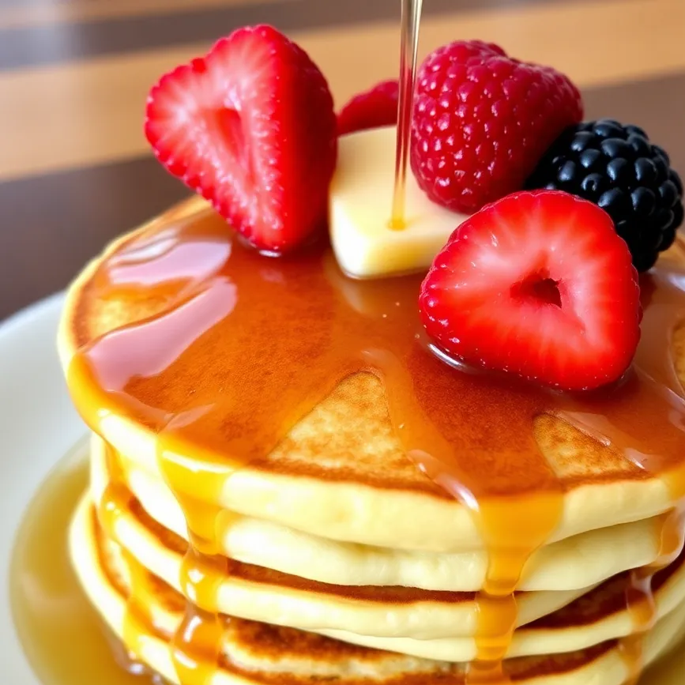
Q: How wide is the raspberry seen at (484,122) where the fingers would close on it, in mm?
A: 23 mm
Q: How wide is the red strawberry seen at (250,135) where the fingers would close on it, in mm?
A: 27 mm
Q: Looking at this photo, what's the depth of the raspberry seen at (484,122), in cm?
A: 21.1 cm
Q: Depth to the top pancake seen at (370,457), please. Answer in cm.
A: 19.4 cm
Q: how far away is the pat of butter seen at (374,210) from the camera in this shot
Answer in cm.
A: 22.2 cm
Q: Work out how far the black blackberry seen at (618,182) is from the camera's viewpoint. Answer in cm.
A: 21.0 cm
